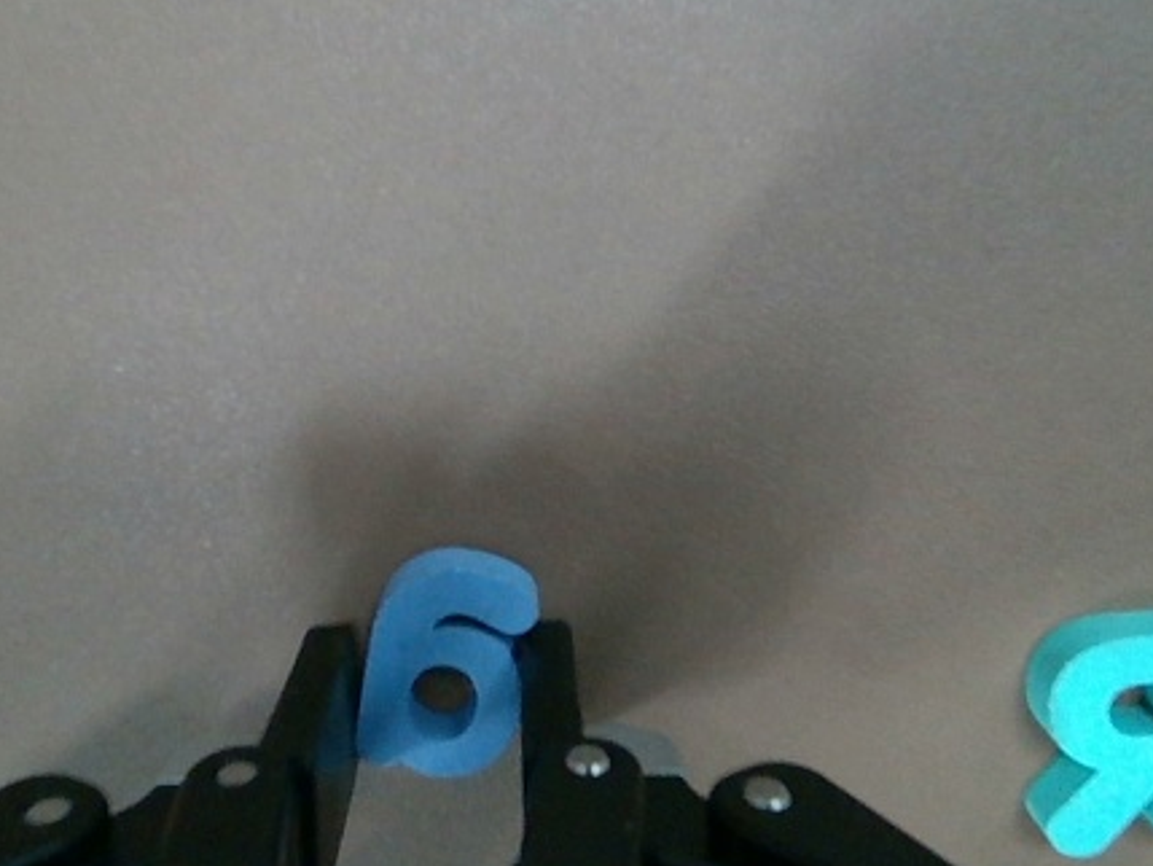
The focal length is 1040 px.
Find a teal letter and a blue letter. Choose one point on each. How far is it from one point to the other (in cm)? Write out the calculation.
Teal letter: at (1132, 732), depth ≈ 14.9 cm
Blue letter: at (444, 665), depth ≈ 15.7 cm
Gap in the image plane ≈ 10.0 cm
Depth gap = 15.7 − 14.9 = 0.8 cm
Distance = √(gap in the image plane² + depth gap²) = √(10.0² + 0.8²) = 10.0 cm
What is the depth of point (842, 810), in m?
0.11
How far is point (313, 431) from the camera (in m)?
0.15
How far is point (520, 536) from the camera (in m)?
0.16
